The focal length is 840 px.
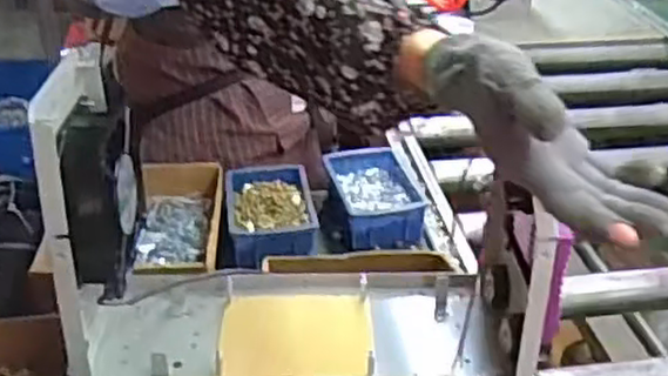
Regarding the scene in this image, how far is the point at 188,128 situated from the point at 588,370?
0.54 meters

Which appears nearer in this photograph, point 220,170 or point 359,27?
point 359,27

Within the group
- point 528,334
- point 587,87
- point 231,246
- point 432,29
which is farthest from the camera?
point 587,87

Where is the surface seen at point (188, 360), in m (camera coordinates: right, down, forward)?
(-0.118, 0.140, 0.687)

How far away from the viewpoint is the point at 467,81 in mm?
491

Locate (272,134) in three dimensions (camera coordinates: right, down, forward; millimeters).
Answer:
(-75, -65, 1034)

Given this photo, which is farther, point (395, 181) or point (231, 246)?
point (395, 181)

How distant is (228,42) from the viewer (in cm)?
70.8

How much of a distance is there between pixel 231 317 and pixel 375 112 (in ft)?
0.85

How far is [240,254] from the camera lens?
912mm

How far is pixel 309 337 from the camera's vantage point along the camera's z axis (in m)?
0.75

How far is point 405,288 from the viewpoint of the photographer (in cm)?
77.3

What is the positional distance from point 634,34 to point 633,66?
10.3cm

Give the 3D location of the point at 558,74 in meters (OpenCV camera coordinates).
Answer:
(0.454, -0.229, 1.680)

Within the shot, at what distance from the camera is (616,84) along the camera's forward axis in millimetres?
1663

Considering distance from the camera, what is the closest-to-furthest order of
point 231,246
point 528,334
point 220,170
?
point 528,334 → point 231,246 → point 220,170

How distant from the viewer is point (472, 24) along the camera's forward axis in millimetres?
1688

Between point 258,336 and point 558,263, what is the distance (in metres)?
0.29

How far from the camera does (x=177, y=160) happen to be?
103.2 cm

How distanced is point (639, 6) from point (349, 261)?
1328 mm

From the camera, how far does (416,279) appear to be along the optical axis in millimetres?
778

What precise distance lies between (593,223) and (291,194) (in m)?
0.58

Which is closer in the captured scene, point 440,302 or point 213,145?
point 440,302
